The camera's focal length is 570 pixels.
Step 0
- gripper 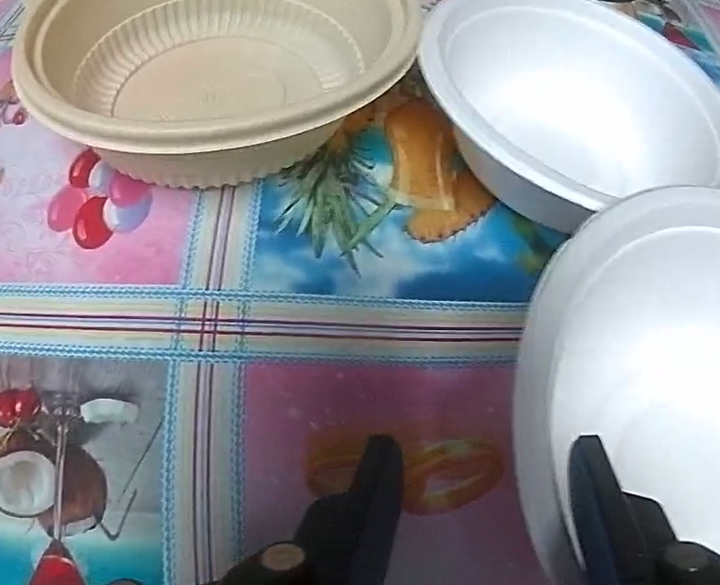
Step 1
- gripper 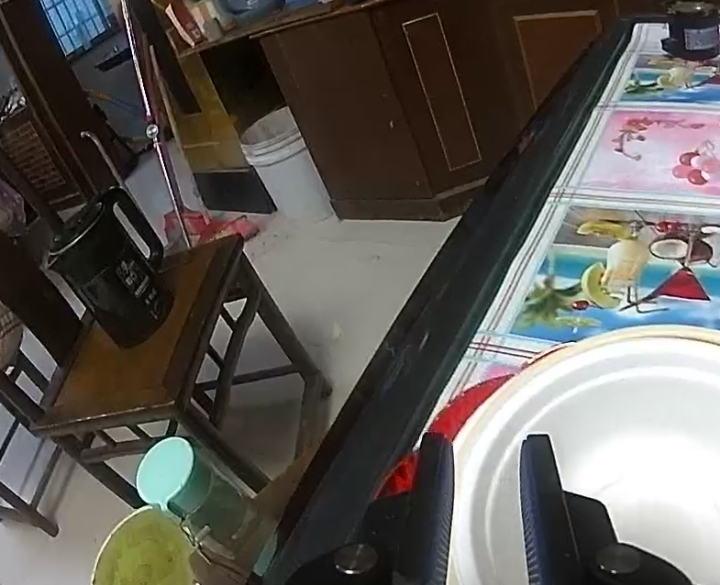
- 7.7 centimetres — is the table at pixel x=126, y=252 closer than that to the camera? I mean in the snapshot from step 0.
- nope
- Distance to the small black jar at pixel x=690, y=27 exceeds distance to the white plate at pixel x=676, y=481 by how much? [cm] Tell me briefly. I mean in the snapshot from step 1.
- 29.8 centimetres, approximately.
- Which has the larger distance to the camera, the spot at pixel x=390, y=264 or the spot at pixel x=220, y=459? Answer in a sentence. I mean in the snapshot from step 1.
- The spot at pixel x=390, y=264 is deeper.
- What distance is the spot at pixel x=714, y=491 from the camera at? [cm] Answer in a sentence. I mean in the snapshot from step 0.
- It's 14.5 centimetres away.
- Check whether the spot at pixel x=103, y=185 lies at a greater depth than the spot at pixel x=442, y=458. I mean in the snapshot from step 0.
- yep
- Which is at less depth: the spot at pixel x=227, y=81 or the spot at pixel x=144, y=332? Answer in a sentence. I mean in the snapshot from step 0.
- The spot at pixel x=144, y=332 is nearer.
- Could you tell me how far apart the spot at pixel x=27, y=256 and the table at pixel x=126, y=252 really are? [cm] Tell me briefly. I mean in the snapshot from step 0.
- Straight line: 3.7 centimetres.
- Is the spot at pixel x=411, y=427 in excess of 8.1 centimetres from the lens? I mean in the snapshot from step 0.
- yep
